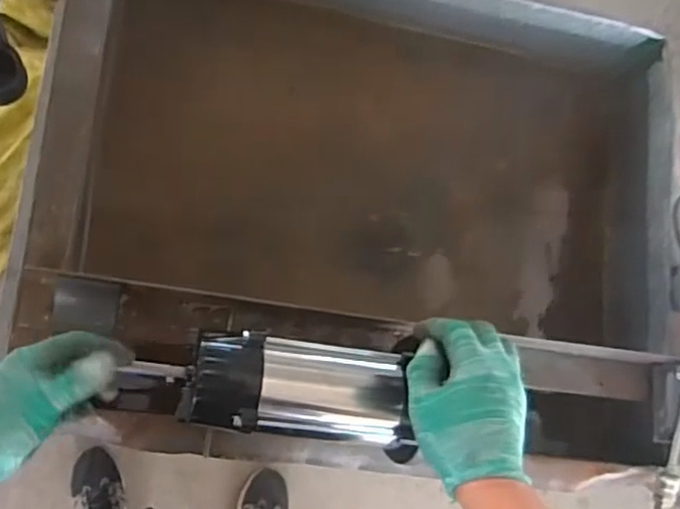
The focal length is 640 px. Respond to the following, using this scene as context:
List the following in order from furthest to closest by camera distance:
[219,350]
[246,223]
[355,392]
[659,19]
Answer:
[659,19], [246,223], [355,392], [219,350]

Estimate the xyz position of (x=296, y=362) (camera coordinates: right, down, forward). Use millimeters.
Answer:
(-43, 100, 571)

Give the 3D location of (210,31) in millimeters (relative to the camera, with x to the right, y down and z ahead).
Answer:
(-175, -286, 851)

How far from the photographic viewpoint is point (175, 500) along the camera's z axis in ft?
4.079

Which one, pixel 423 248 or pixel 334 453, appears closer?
pixel 334 453

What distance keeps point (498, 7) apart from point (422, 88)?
0.437ft

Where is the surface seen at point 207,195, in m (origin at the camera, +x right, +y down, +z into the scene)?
(-0.183, -0.077, 0.854)

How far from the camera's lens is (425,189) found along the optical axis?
96.0cm

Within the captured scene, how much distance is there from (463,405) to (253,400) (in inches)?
6.90

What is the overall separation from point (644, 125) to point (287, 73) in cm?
47.2

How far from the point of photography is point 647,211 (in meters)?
0.886

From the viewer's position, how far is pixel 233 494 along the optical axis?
4.272ft

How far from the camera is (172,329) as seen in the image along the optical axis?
623 millimetres

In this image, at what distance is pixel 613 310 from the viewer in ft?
3.052

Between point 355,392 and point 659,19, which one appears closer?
point 355,392

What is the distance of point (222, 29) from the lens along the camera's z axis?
85.7 centimetres

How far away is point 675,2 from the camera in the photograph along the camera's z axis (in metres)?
2.022

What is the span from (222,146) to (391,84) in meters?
0.246

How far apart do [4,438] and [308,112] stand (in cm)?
59.7

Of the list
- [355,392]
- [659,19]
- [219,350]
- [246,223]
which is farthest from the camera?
[659,19]

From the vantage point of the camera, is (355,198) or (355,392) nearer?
(355,392)

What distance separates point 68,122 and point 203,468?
2.841ft

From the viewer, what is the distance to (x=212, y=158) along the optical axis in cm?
85.8
